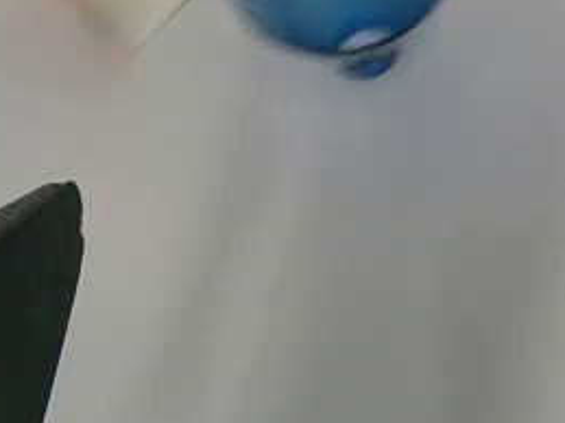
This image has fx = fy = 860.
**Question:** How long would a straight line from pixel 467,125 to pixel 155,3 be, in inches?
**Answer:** 6.9 inches

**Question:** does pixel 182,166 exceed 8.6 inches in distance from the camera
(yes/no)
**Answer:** yes

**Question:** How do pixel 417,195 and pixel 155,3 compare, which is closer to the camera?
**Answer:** pixel 417,195

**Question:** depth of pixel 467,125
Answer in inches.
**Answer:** 15.2 inches

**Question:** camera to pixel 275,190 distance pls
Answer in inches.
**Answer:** 15.7 inches

